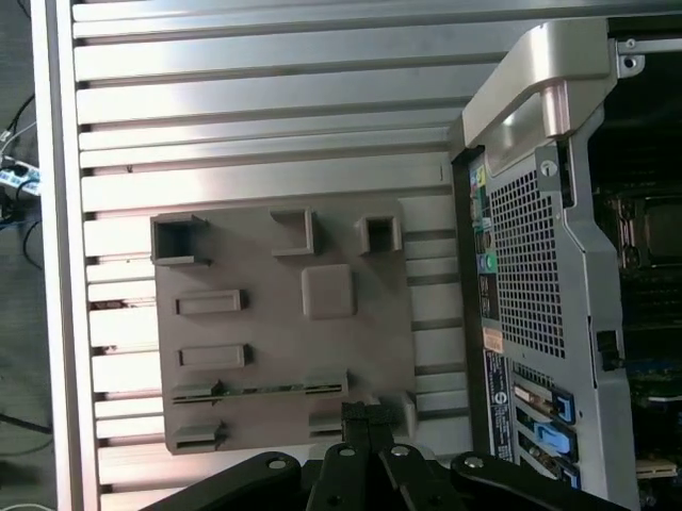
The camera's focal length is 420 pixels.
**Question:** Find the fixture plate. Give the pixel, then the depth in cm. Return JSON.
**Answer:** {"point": [278, 352], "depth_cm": 36.2}

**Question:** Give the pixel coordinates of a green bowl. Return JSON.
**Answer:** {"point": null}

